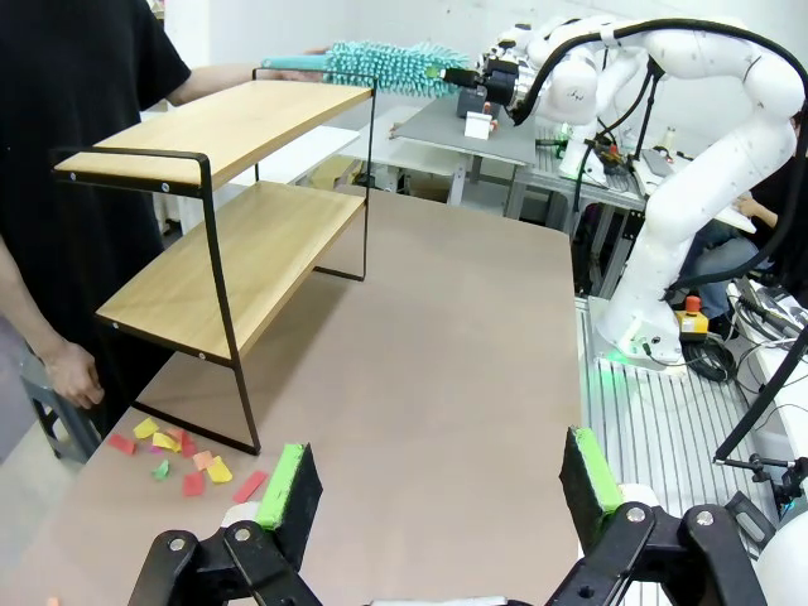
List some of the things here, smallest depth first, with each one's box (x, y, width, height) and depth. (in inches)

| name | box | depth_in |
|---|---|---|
| red paper piece | [183, 471, 22, 26] | 18.3 |
| green paper piece | [152, 460, 17, 21] | 18.4 |
| yellow paper piece | [207, 456, 25, 28] | 19.0 |
| red paper piece | [234, 471, 34, 33] | 19.2 |
| red paper piece | [109, 433, 27, 23] | 19.2 |
| wooden two-tier shelf | [54, 81, 322, 372] | 19.2 |
| yellow paper piece | [193, 451, 22, 20] | 19.4 |
| yellow paper piece | [153, 432, 28, 20] | 19.4 |
| yellow paper piece | [134, 418, 25, 21] | 20.2 |
| gray table | [505, 129, 141, 169] | 74.8 |
| gray table | [396, 96, 139, 110] | 81.1 |

